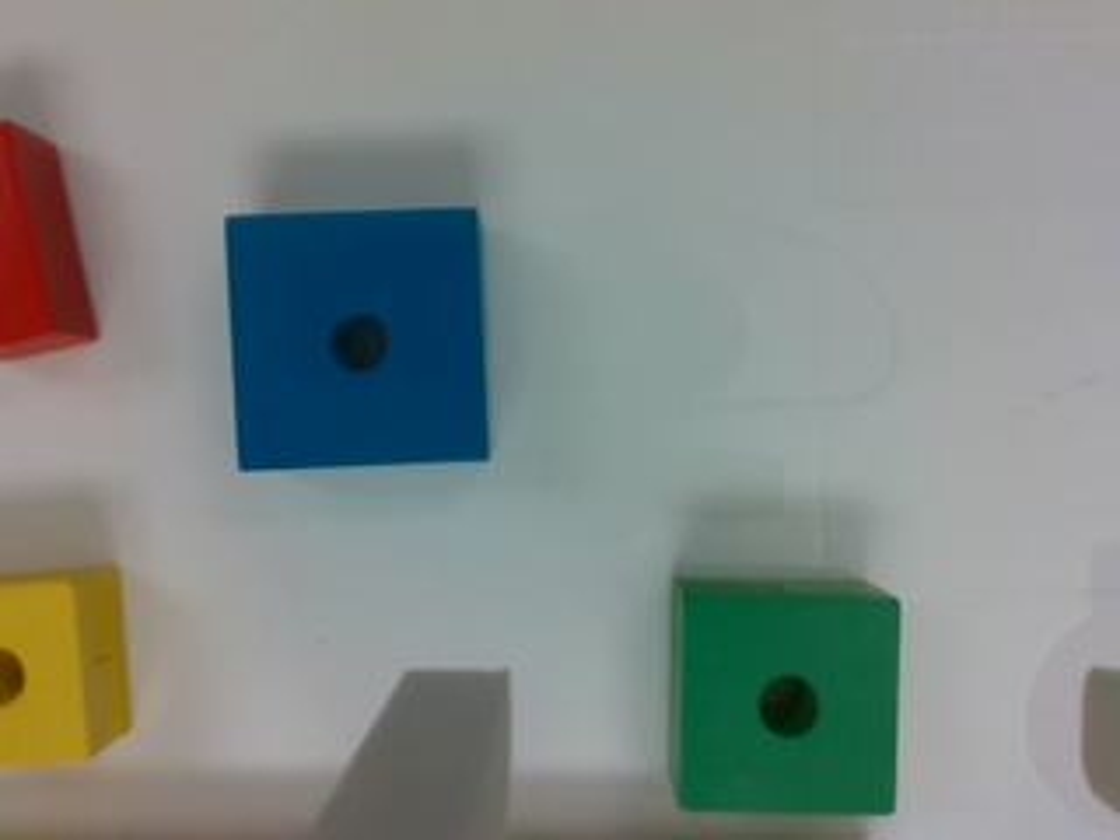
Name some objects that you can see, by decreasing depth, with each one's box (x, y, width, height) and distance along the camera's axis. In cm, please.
1. green cube: [672, 581, 228, 235], 31.5 cm
2. blue cube: [228, 210, 262, 259], 31.1 cm
3. yellow cube: [0, 567, 133, 199], 29.5 cm
4. red block: [0, 122, 98, 238], 29.3 cm

